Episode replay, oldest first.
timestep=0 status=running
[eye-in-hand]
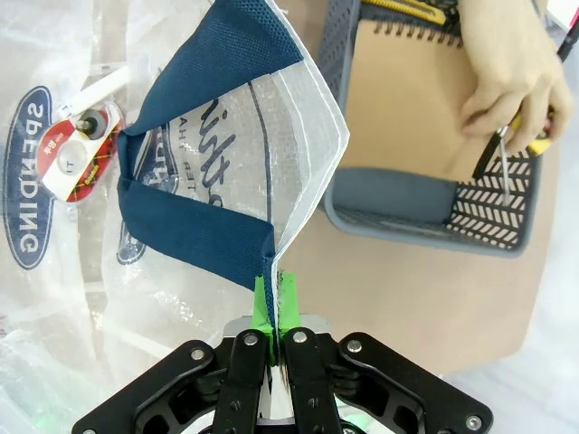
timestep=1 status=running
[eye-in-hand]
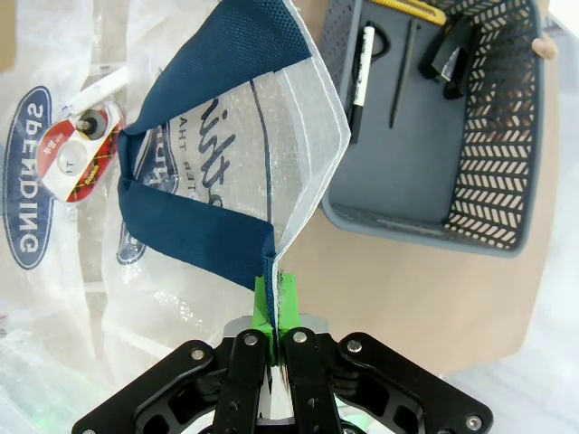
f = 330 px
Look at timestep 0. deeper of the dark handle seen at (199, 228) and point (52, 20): Point (52, 20)
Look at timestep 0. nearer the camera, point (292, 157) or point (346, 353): Point (346, 353)
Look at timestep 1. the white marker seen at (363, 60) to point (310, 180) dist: 26.2cm
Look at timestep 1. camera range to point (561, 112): 43.2cm
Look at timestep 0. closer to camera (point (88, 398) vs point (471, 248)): Point (471, 248)
